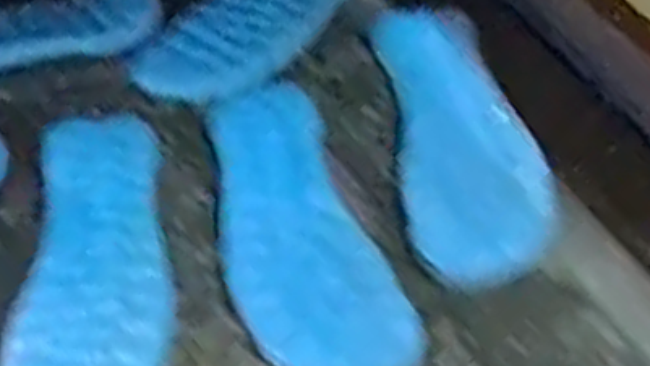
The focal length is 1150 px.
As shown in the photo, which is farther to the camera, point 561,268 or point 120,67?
point 120,67

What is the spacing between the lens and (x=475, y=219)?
0.616 meters

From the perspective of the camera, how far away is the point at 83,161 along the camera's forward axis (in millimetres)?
670

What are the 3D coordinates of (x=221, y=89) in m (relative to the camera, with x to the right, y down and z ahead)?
(-0.066, -0.059, 0.728)

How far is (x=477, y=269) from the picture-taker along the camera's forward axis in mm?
591

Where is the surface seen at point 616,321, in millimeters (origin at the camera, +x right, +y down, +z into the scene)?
(142, 68, 565)

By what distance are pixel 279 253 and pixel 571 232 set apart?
153 millimetres

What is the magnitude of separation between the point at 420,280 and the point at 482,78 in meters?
0.177

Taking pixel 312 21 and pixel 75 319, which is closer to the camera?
pixel 75 319

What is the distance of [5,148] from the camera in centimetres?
68.9

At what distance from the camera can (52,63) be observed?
0.764 metres

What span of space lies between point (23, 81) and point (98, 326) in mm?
234

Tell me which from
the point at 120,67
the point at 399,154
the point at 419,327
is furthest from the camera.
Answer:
the point at 120,67

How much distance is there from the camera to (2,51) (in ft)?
2.545

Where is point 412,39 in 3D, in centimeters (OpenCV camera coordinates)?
(5.5, -9.1, 73.5)

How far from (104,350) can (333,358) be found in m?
0.112

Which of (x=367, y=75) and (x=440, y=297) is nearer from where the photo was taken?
(x=440, y=297)

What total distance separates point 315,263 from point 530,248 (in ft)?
0.367

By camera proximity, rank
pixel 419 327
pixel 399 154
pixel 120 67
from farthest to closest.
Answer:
pixel 120 67, pixel 399 154, pixel 419 327

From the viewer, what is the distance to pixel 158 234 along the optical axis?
62.0 cm

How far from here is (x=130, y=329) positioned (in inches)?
22.32

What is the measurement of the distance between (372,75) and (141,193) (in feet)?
0.544

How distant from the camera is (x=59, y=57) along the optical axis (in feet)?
2.522
